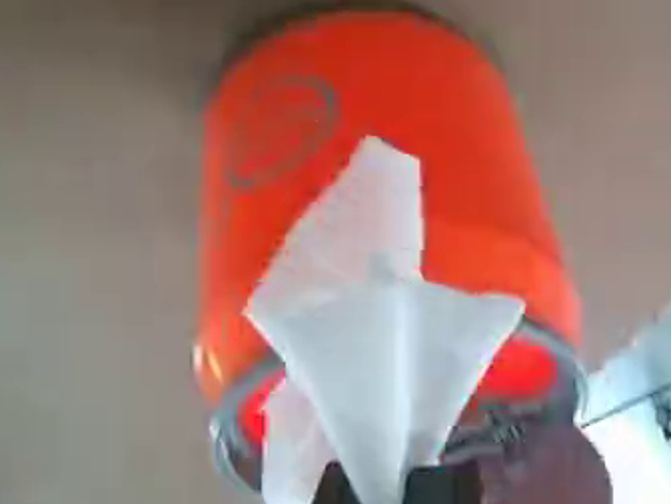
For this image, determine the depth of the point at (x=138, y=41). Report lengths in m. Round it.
I'd estimate 0.42 m.
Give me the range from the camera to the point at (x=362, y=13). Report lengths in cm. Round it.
It's about 40 cm away.
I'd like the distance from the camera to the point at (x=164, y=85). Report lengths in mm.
I'd say 442 mm.
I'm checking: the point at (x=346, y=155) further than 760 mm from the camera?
no
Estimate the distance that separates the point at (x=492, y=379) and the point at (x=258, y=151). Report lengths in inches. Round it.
I'd say 6 in.
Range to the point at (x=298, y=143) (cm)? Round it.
Somewhere near 34 cm.
